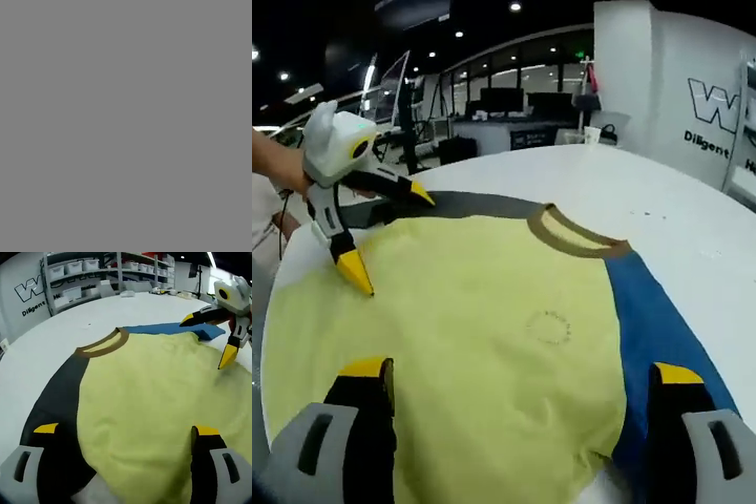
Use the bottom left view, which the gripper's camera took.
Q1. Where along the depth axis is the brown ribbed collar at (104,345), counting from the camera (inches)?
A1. That's 9.2 inches.

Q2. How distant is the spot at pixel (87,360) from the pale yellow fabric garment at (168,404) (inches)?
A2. The distance is about 6.4 inches.

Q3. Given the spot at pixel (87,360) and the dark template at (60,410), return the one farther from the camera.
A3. The spot at pixel (87,360), by depth.

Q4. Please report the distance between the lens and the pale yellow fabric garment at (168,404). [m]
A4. Somewhere near 0.136 meters.

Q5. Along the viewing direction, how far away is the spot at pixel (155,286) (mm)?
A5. I'd estimate 2542 millimeters.

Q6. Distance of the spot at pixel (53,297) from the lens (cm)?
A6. I'd say 146.5 centimeters.

